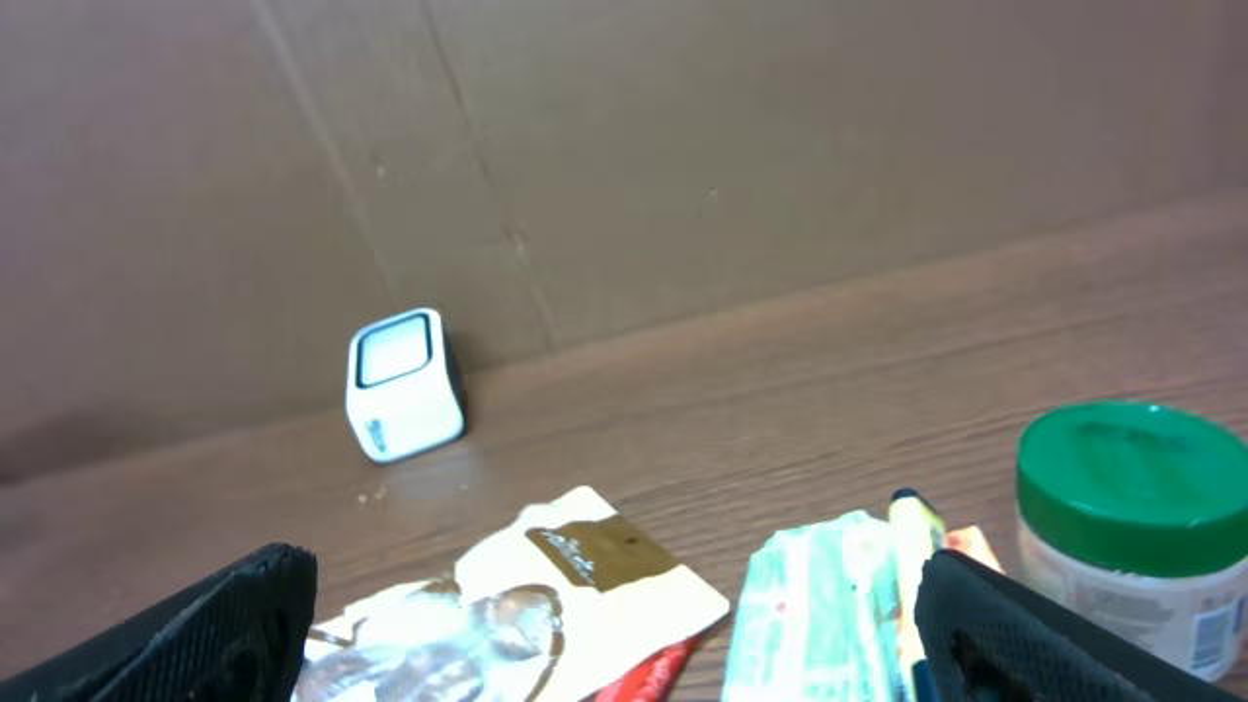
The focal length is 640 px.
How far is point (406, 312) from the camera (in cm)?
61.3
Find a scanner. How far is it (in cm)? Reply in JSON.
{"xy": [406, 383], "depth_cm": 54.2}
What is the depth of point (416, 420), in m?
0.55
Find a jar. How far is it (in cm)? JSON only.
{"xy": [1130, 509], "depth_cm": 19.8}
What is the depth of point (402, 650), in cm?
32.4
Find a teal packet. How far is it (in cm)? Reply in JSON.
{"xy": [819, 605], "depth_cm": 26.0}
